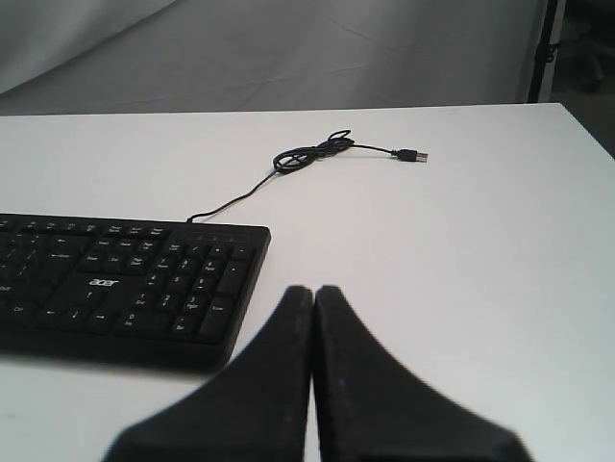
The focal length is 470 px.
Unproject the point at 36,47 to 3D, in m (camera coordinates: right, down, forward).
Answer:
(-0.589, -0.357, 1.040)

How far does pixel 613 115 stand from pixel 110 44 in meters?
2.077

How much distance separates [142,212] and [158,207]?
0.049 ft

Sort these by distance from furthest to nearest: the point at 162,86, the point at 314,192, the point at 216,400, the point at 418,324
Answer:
the point at 162,86, the point at 314,192, the point at 418,324, the point at 216,400

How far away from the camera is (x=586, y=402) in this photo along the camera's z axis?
266mm

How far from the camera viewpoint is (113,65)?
1064 mm

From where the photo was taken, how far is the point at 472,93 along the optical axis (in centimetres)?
100.7

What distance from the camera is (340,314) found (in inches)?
3.89

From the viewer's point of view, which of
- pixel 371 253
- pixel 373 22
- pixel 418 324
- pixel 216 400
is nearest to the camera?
pixel 216 400

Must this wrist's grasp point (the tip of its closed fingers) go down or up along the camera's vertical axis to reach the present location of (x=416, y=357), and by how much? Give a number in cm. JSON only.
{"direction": "down", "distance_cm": 5.7}

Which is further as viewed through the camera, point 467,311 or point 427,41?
point 427,41

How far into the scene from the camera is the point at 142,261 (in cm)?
35.2

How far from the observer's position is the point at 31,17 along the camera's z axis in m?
0.997

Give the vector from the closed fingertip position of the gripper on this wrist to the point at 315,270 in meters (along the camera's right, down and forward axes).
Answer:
(0.005, 0.013, 0.250)

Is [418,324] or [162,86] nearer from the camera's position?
[418,324]

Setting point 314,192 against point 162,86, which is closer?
point 314,192

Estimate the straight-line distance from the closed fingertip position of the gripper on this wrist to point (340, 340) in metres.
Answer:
0.035

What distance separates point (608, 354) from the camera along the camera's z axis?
292 millimetres

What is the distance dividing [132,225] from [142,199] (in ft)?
0.300

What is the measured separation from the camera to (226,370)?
7.6cm

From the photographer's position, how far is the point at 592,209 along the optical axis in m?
0.419

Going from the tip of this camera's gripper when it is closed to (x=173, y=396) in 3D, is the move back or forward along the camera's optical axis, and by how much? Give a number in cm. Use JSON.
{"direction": "forward", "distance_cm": 16.2}

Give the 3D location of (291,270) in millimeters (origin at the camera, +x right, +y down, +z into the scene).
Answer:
(-12, 46, 372)

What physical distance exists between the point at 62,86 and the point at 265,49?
48.3 cm

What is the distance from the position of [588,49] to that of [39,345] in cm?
288.6

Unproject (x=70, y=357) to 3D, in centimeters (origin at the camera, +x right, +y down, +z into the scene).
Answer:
(-15.2, 9.4, 30.8)

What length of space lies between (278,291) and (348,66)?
74.8cm
